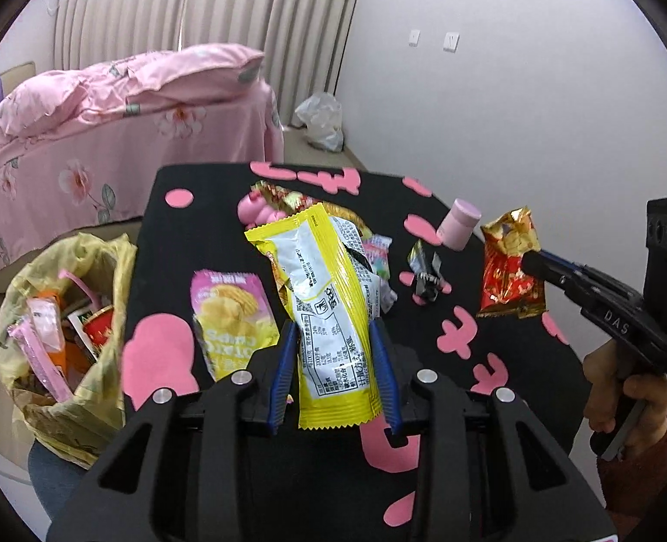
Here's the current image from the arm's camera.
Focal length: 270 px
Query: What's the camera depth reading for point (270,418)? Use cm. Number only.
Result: 6.5
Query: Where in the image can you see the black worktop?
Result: (204,248)
